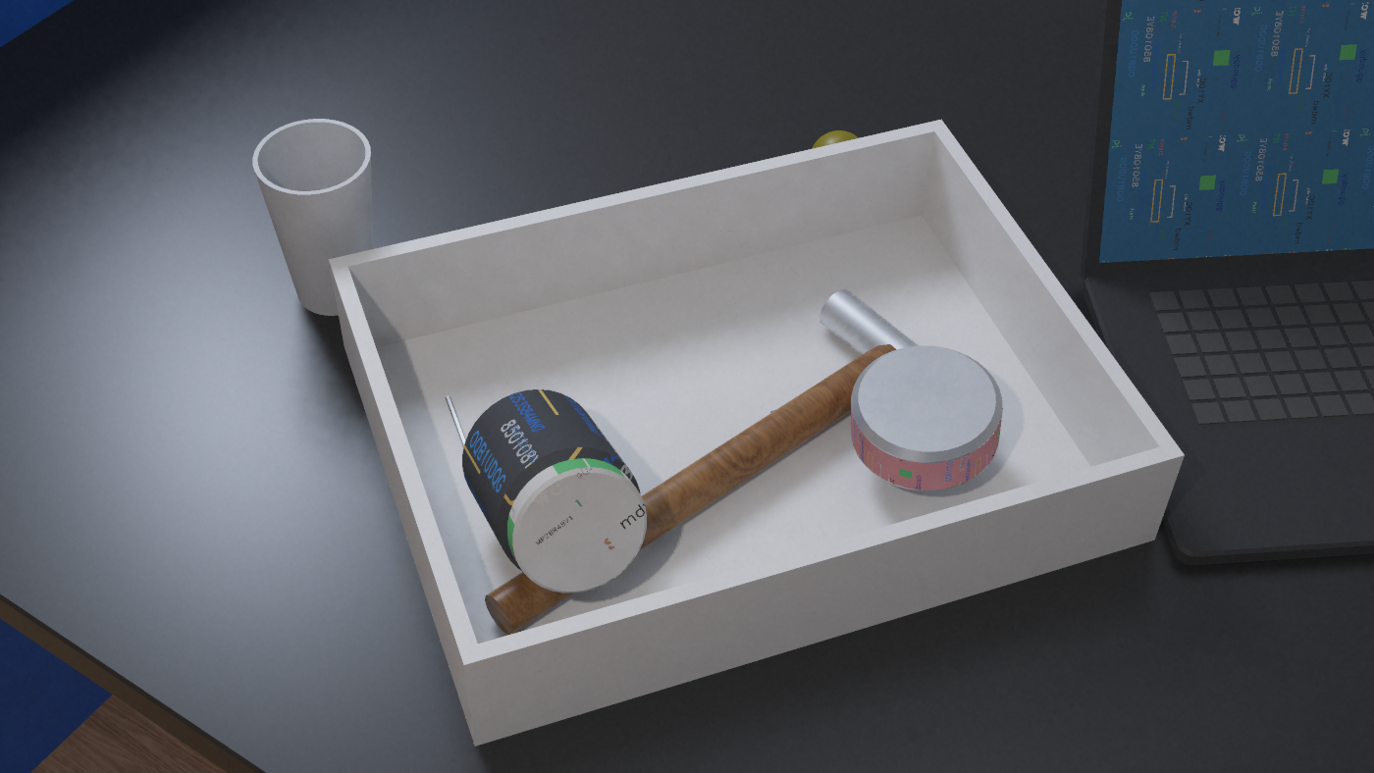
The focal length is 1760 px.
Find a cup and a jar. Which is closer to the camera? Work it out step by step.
Cup: at (317, 213), depth ≈ 103.7 cm
Jar: at (554, 490), depth ≈ 88.8 cm
Compare the depths: 88.8 < 103.7
Closer: jar
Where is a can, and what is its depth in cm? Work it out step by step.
Position in the image: (925, 418)
Opposite edges: (851, 418), (1001, 418)
Size in pixels = 1001 - 851 = 150 px
Physical size ≈ 8.3 cm
Depth = focal length × physical size / size in pixels = 1760 × 8.3 / 150 = 97.4 cm
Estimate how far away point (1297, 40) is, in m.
1.08
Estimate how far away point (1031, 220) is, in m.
1.19
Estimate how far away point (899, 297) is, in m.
1.13
